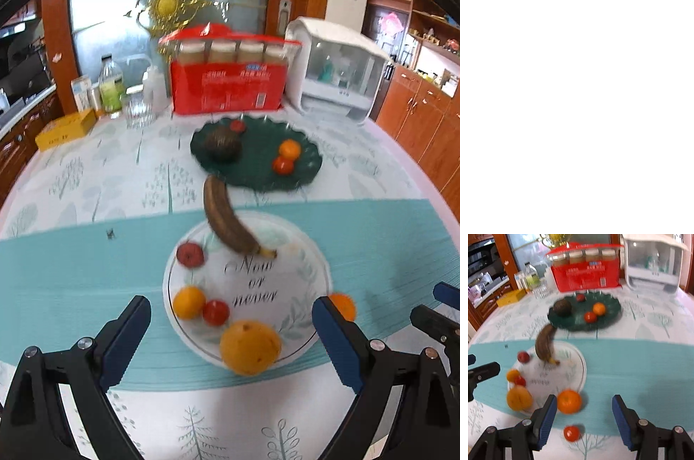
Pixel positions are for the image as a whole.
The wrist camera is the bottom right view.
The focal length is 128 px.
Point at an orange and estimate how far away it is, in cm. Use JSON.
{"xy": [569, 401], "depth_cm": 20.7}
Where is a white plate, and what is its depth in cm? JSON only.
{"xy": [571, 354], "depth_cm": 31.1}
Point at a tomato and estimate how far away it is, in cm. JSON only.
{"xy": [571, 433], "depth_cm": 18.4}
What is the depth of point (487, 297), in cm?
110.3
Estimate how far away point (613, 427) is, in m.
0.20
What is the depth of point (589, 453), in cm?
18.1
